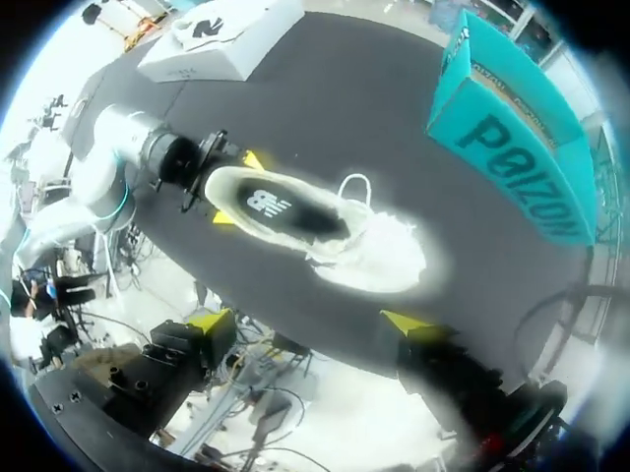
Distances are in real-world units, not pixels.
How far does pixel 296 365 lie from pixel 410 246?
3.307 feet

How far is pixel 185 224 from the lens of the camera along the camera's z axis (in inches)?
13.27

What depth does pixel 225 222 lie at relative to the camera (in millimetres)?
323

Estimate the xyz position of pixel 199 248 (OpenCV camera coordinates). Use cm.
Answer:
(-19.4, 1.8, 33.3)

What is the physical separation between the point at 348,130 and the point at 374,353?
1.192ft

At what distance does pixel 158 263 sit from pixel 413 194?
1.612 m

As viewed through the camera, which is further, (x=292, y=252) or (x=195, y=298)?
(x=195, y=298)

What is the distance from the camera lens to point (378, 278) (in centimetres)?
23.8

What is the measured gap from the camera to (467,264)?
0.267m

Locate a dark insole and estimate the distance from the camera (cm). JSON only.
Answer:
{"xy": [286, 208], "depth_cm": 28.9}

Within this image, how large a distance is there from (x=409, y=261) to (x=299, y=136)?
0.245 m

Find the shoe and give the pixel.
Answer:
(316, 221)

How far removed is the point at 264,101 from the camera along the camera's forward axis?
30.9 centimetres

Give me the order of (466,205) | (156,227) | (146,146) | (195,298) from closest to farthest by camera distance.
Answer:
(146,146) → (466,205) → (156,227) → (195,298)

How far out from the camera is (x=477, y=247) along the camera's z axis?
262 mm

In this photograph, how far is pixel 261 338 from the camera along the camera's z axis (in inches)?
38.64

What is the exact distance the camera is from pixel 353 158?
291 millimetres

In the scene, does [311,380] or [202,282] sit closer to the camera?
[202,282]

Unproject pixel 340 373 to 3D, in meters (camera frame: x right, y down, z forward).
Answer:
(0.194, 0.830, 1.074)
